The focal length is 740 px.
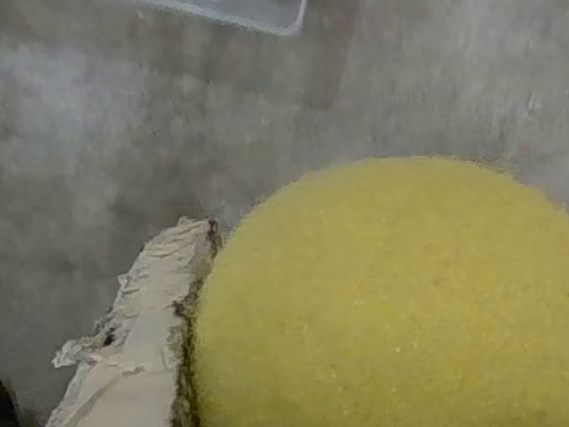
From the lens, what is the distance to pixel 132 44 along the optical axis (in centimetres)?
56.2

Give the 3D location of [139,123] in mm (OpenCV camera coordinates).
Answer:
(-107, -65, 564)

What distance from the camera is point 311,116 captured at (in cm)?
54.7

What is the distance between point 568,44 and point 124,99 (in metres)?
0.32

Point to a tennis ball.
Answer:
[410, 392]

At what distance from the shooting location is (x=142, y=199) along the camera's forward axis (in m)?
0.57

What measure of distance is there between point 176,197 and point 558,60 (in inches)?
11.57

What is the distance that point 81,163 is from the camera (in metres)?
0.57

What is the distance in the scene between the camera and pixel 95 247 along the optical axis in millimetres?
573

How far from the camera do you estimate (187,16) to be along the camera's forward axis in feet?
1.83

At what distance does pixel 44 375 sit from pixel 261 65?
0.29 meters

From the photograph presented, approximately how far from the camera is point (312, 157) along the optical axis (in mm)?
548

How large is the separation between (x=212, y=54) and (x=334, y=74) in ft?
0.30

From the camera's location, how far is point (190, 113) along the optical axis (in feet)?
1.83

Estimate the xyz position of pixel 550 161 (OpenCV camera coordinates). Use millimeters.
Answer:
(191, -37, 523)
